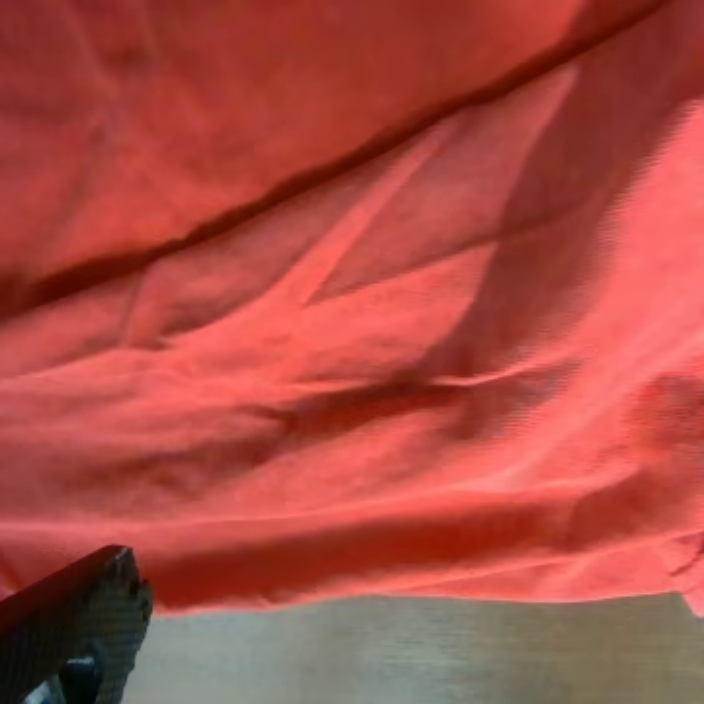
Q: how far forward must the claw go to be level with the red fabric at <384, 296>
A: 8.8 cm.
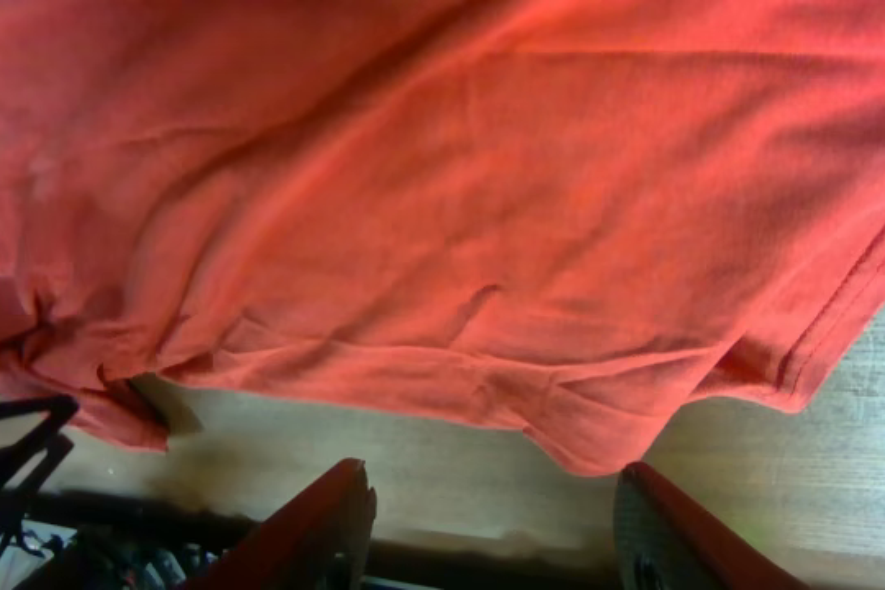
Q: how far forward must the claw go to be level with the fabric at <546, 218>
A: 12.9 cm.
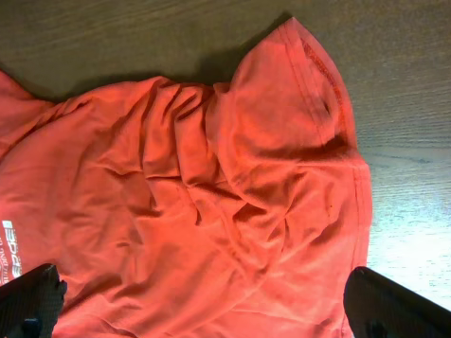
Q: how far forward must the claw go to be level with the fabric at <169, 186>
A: 20.9 cm.
